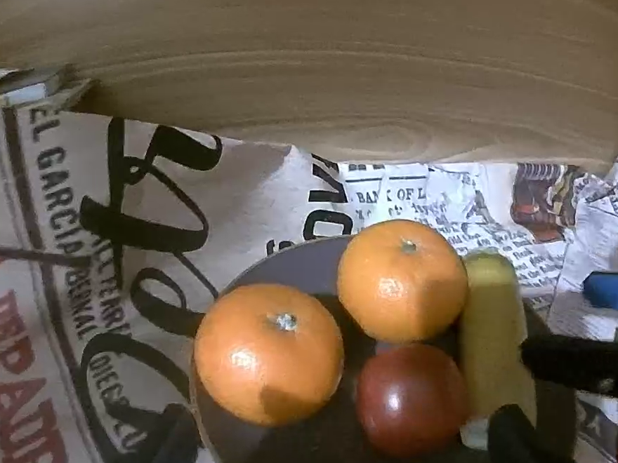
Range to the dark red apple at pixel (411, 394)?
0.160 metres

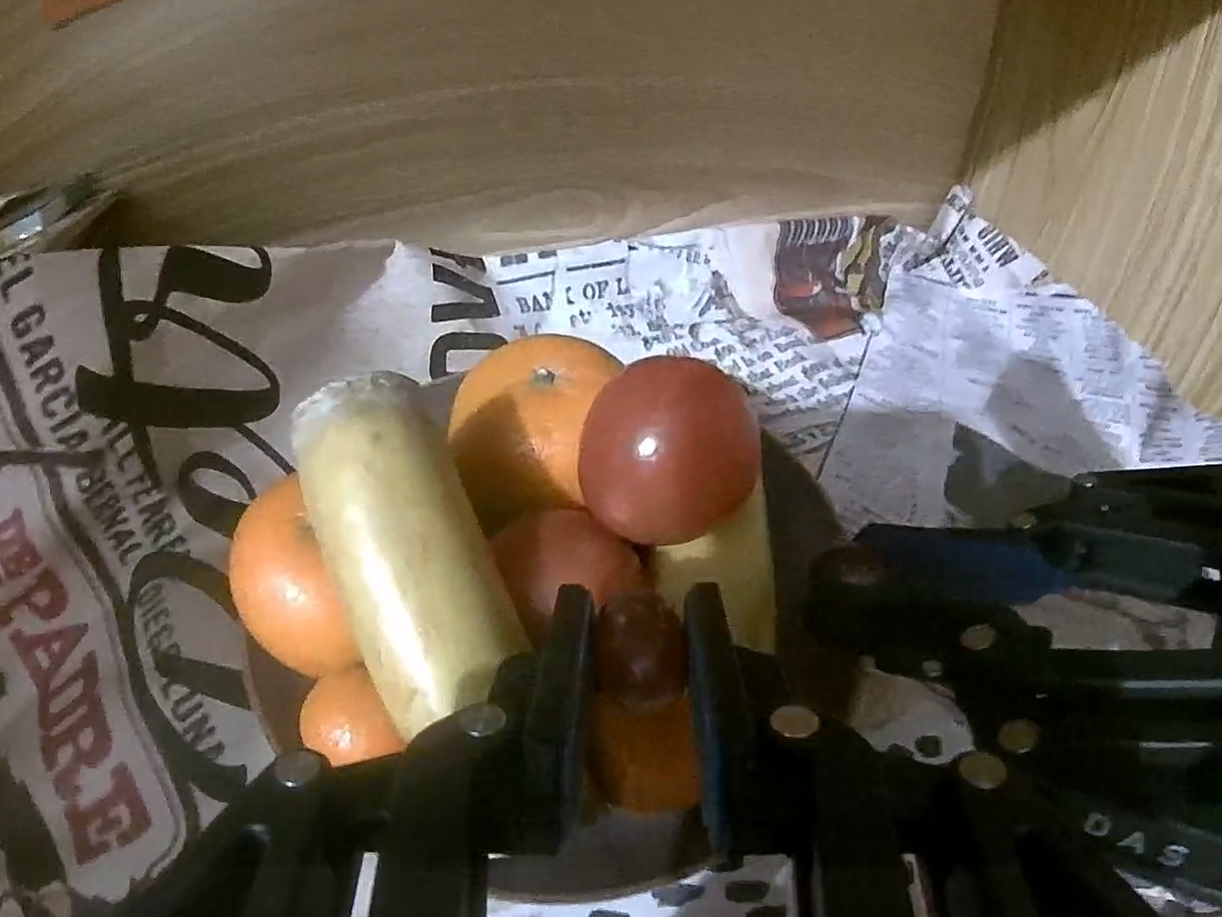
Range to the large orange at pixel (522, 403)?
0.177 metres

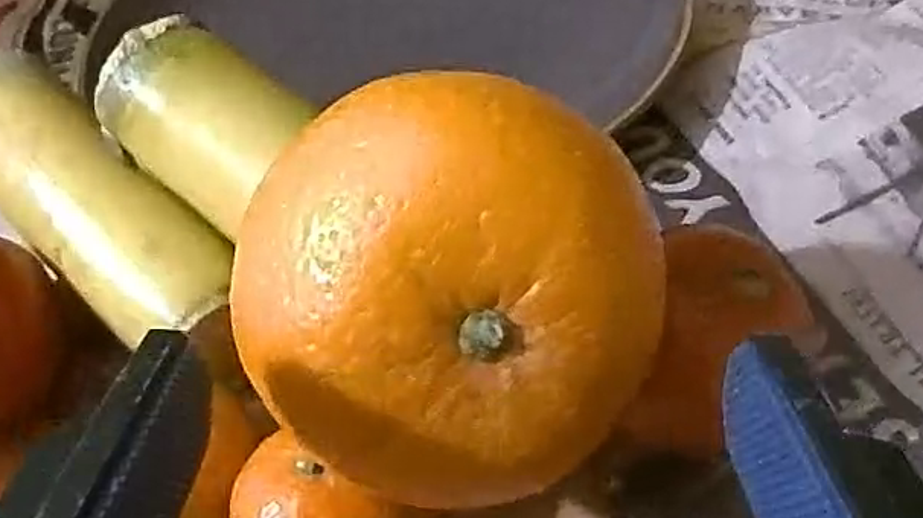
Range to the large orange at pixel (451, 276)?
0.120 metres

